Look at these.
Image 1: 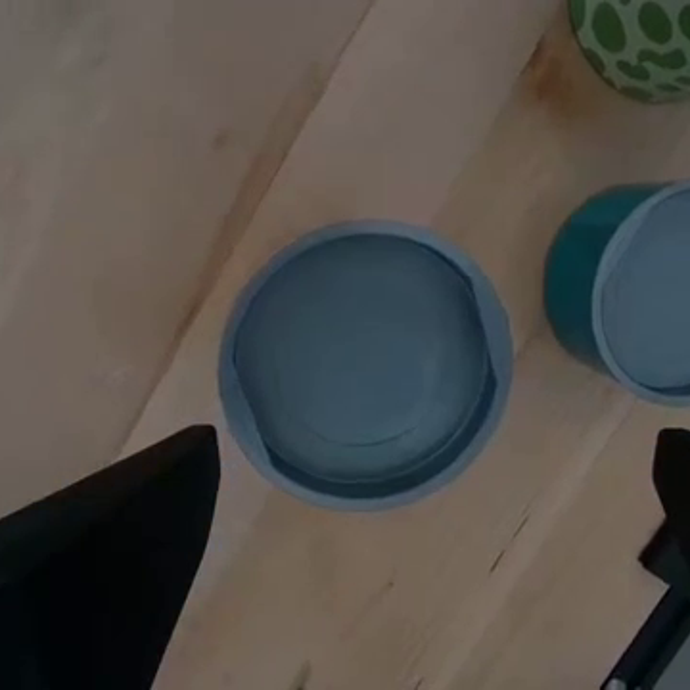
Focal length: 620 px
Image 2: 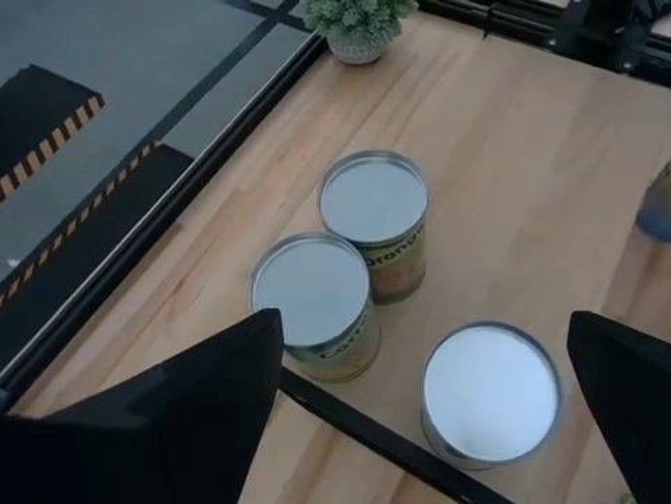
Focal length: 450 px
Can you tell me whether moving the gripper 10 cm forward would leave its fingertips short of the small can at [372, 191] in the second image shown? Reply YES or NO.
YES

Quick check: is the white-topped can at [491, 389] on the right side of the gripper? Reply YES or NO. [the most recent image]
YES

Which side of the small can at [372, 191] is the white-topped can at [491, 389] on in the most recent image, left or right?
right

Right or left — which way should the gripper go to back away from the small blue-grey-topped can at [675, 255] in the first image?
left

